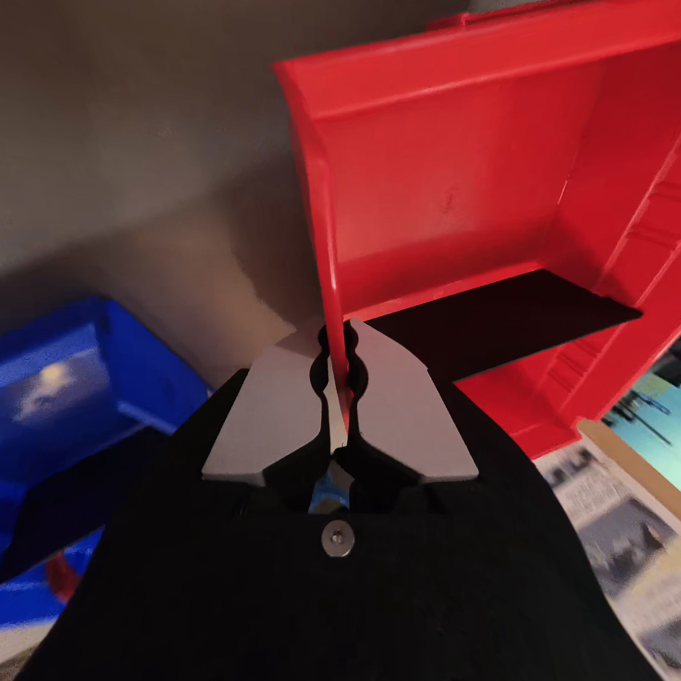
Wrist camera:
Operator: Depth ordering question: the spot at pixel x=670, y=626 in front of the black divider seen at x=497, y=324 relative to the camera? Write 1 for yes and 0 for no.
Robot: 0
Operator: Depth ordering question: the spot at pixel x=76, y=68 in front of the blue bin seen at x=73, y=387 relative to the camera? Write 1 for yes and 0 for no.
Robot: 1
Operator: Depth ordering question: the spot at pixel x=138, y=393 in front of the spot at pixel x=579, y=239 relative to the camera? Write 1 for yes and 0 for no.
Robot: 1
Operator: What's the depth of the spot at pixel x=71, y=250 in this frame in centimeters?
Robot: Around 16.7 cm.
